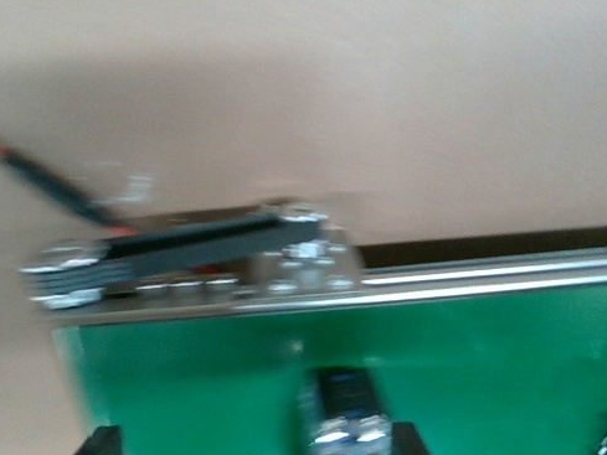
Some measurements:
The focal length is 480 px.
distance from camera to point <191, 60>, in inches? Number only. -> 8.7
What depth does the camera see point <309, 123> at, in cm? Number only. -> 23.8
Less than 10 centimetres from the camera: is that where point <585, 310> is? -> Nope.
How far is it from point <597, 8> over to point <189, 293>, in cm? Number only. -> 22.6
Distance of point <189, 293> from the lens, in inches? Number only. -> 7.9
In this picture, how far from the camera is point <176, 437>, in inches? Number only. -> 8.8
